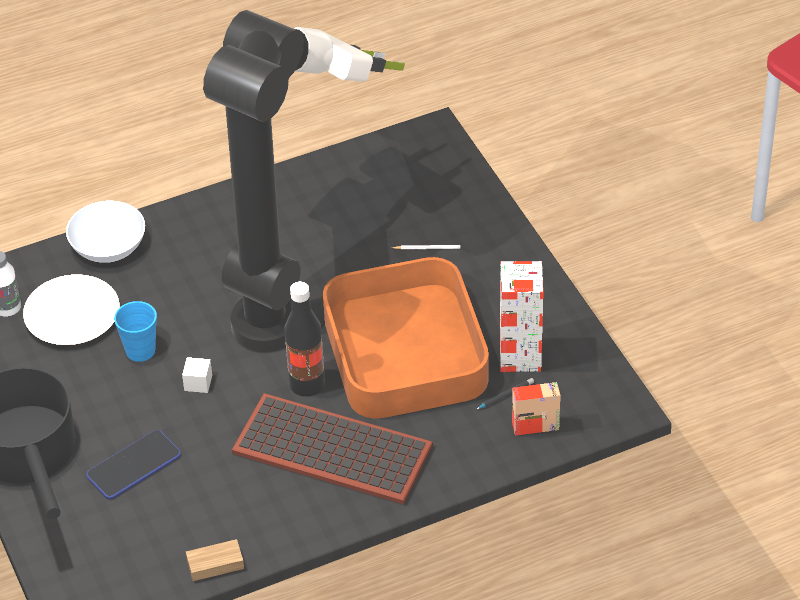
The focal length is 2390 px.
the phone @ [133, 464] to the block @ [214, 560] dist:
25cm
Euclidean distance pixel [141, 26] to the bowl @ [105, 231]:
158cm
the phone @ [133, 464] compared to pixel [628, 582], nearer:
the phone @ [133, 464]
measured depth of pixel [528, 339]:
394cm
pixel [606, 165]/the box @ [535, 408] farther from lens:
pixel [606, 165]
